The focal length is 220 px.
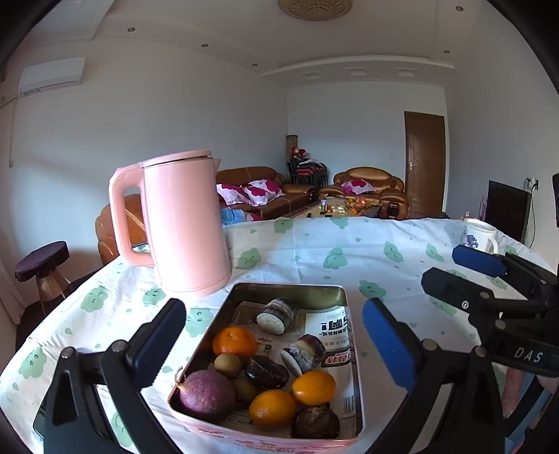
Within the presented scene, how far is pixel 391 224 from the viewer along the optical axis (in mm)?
474

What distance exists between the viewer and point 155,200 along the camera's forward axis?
0.276 meters

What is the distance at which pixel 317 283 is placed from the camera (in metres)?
0.358

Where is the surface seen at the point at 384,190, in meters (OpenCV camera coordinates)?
(1.914, -0.828, 3.263)

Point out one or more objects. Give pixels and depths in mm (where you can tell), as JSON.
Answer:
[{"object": "tin", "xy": [344, 304]}, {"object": "pink kettle", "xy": [185, 224], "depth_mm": 297}, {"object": "purple sweet potato", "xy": [206, 395], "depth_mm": 125}, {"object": "clouded tablecloth", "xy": [384, 265], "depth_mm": 389}]

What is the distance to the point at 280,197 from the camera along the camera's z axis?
10.402ft

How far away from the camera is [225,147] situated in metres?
3.086

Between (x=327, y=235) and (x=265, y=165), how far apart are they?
380.5 cm

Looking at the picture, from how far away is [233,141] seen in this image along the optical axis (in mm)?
3197

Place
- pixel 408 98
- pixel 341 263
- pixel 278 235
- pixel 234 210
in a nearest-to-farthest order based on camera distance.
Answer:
pixel 341 263
pixel 278 235
pixel 234 210
pixel 408 98

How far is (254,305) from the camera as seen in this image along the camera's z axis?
0.294 metres

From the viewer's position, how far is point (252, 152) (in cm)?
363.2

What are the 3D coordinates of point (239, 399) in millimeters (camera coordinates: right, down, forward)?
(-32, 147, 154)

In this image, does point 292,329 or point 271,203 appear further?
point 271,203

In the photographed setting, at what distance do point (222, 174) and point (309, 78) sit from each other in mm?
2922

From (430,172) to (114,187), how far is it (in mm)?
4681

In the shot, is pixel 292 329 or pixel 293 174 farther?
pixel 293 174

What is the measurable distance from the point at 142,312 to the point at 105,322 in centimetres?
7.1
